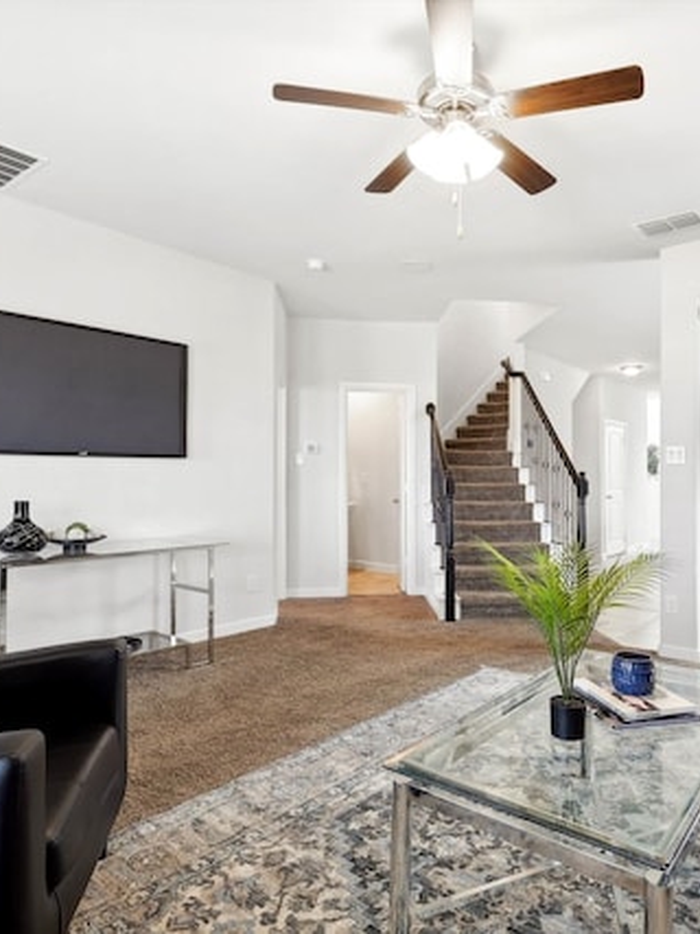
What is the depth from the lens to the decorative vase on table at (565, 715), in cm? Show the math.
Opposite edges: (568, 695), (568, 741)
Physical span across the line of sight ≈ 13.2 cm
Span in pixels = 741 − 695 = 46 px
Focal length ≈ 630 px
Distance from the camera = focal length × physical span / span in pixels = 630 × 13.2 / 46 = 180.8 cm
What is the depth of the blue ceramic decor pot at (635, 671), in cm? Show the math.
Opposite edges: (632, 651), (632, 697)
Physical span across the line of sight ≈ 14.4 cm
Span in pixels = 697 − 651 = 46 px
Distance from the camera = focal length × physical span / span in pixels = 630 × 14.4 / 46 = 197.2 cm
